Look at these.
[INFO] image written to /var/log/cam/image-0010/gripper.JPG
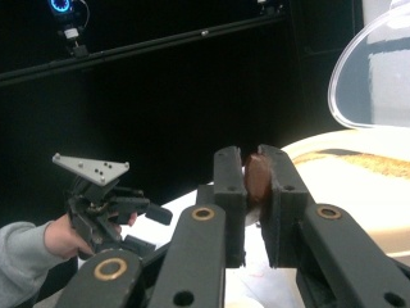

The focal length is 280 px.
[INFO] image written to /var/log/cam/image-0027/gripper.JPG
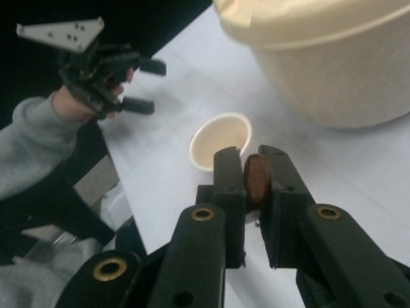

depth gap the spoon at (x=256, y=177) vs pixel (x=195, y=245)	3.1 cm.
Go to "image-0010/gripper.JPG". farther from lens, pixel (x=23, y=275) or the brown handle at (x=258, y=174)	Pixel (x=23, y=275).
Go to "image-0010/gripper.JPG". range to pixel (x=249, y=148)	153.2 cm.
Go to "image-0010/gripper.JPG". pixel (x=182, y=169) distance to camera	137.2 cm.
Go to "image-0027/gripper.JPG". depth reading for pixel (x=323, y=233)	6.2 cm.
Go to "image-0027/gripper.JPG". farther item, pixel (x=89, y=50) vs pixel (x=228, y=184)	Pixel (x=89, y=50).
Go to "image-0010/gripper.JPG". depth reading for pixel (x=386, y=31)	28.7 cm.
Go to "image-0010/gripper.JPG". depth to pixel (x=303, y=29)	145.3 cm.
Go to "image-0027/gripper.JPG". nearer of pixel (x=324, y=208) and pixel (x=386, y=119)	Pixel (x=324, y=208).
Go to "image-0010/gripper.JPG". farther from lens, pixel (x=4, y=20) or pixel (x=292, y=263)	Pixel (x=4, y=20).
